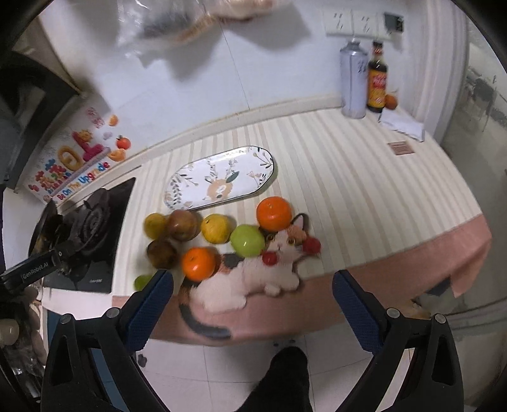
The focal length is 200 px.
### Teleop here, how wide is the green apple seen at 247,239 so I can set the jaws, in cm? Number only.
5.6

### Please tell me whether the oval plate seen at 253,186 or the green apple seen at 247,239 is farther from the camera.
oval plate

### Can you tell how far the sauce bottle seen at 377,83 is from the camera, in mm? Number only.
390

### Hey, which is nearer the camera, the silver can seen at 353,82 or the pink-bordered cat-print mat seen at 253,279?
pink-bordered cat-print mat

